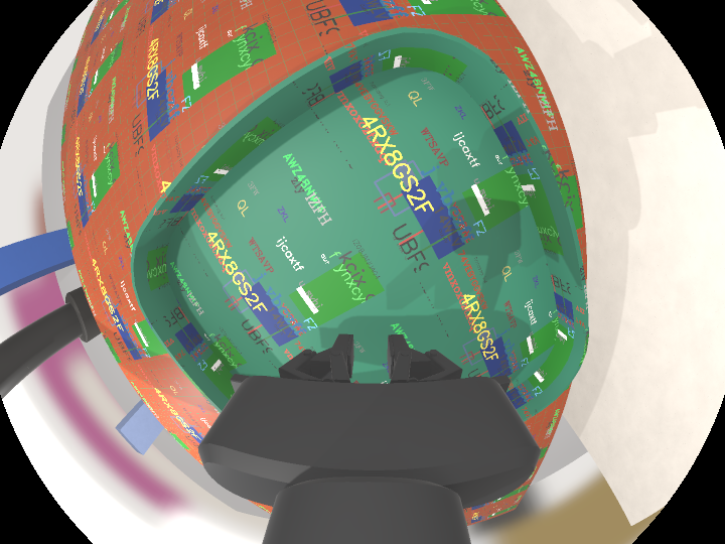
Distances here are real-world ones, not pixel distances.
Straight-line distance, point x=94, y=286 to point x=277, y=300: 308 mm.
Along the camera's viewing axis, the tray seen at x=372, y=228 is 143 mm out.
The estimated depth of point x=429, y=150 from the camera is 128 mm.
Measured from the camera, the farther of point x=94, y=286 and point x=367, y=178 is point x=94, y=286.
